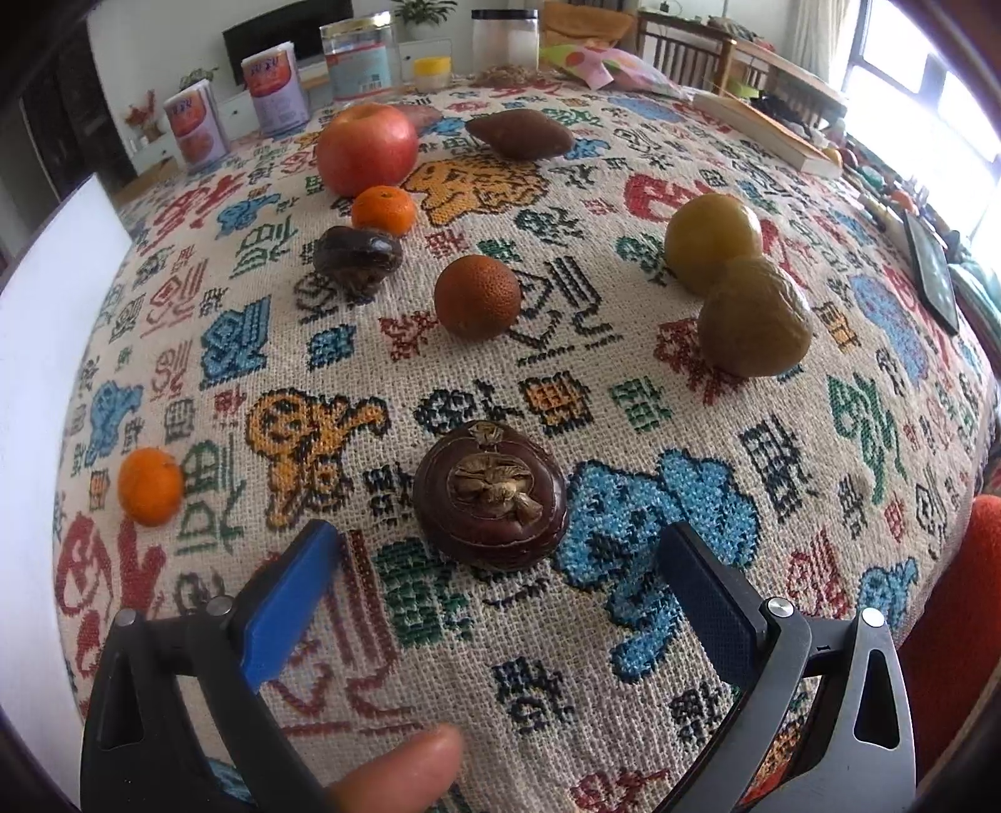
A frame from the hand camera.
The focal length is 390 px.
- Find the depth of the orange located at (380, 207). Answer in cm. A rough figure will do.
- 16 cm, roughly.
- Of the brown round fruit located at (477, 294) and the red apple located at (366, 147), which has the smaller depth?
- That would be the brown round fruit.
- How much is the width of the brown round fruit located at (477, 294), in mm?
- Something like 30 mm.
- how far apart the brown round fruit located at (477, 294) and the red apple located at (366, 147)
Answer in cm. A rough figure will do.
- roughly 14 cm
